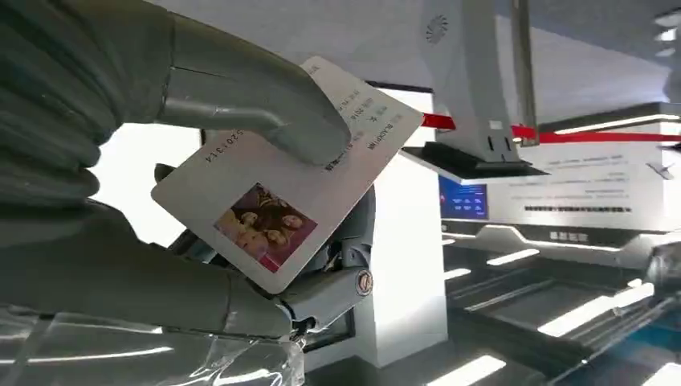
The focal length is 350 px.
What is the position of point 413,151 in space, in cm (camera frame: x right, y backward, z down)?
(24.1, -114.5, -14.4)

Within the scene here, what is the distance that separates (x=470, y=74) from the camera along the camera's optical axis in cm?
109.3

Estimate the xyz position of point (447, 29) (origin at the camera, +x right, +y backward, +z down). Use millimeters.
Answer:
(354, -1146, -551)

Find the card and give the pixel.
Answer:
(290, 172)

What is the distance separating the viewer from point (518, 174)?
1.078 m

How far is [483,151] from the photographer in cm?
106.3

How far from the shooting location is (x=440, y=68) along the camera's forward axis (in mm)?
1179

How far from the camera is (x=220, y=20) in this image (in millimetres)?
1905

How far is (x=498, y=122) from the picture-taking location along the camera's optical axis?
1.124 metres

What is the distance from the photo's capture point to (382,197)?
307.0 cm

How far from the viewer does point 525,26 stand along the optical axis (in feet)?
4.953
